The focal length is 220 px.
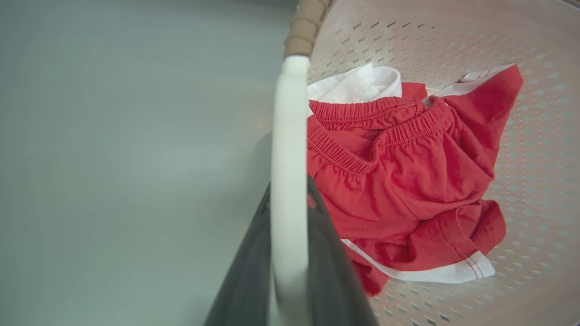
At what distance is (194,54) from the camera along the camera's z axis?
20.2cm

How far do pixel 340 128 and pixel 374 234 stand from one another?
0.346ft

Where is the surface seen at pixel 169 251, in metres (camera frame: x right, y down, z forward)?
(-0.116, 0.074, 0.208)

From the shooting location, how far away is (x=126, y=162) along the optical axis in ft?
0.638

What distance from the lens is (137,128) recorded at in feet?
0.640

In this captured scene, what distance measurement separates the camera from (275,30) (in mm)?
218

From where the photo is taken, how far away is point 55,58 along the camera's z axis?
6.86 inches

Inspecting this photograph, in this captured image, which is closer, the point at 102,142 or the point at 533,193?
the point at 102,142

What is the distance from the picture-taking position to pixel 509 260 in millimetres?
213

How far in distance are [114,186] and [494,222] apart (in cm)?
36.3

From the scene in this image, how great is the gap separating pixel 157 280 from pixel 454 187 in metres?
0.291

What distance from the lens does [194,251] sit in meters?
0.214

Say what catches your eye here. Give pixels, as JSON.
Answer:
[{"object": "white loop handle", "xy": [290, 113]}]

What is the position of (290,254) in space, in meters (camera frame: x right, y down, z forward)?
(0.000, 0.025, 0.067)

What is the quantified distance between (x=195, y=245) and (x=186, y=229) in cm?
1.8

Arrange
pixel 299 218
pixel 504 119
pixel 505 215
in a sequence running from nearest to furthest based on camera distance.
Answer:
pixel 299 218 < pixel 504 119 < pixel 505 215

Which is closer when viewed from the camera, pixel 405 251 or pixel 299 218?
pixel 299 218

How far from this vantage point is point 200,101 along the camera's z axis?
8.14 inches
